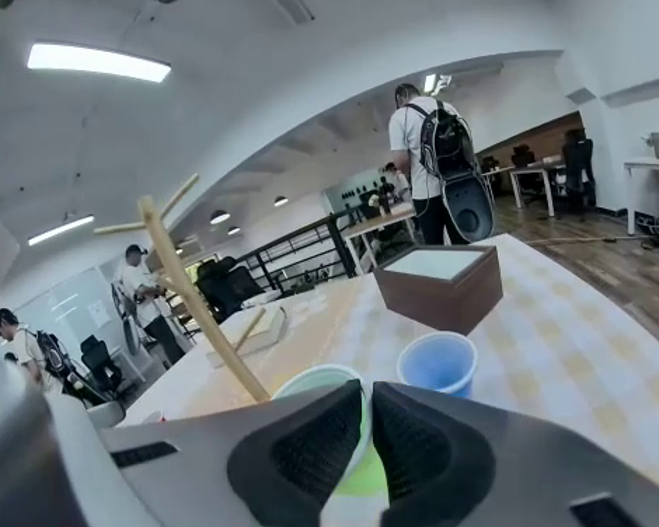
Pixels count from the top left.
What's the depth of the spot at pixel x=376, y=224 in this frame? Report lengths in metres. 2.399
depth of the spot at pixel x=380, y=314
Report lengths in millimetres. 435
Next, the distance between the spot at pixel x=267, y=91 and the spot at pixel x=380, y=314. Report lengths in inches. 131.9
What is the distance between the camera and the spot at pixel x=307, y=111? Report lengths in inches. 95.9
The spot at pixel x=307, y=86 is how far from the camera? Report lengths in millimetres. 2322
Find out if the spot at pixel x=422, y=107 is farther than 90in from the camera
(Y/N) N
